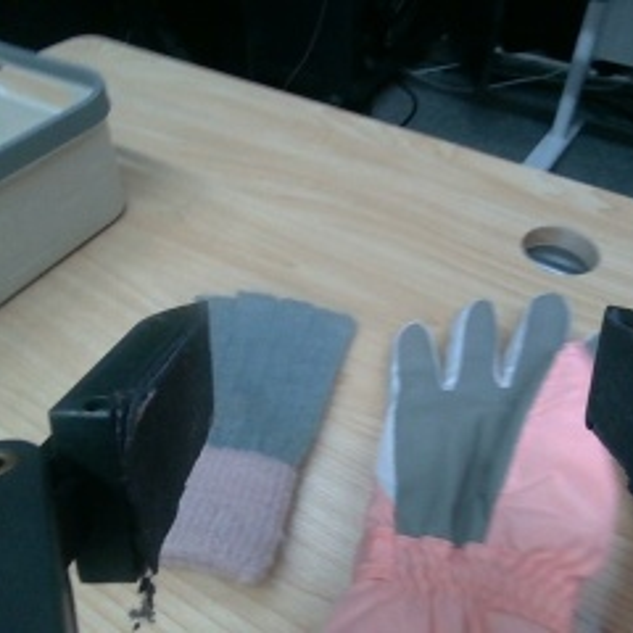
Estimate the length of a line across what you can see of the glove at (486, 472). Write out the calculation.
True span: about 9.0 cm
Endpoints: (382, 448), (613, 503)
Span in pixels = sqrt((613 - 382)^2 + (503 - 448)^2) = 237 px
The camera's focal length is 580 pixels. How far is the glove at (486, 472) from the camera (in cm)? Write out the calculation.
Distance = focal length * true span / span in pixels = 580 * 9.0 / 237 = 22.0 cm
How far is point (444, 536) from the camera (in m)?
0.21
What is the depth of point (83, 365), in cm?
30.7
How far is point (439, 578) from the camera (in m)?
0.20
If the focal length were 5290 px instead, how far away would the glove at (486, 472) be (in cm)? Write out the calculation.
Distance = focal length * true span / span in pixels = 5290 * 9.0 / 237 = 200.9 cm
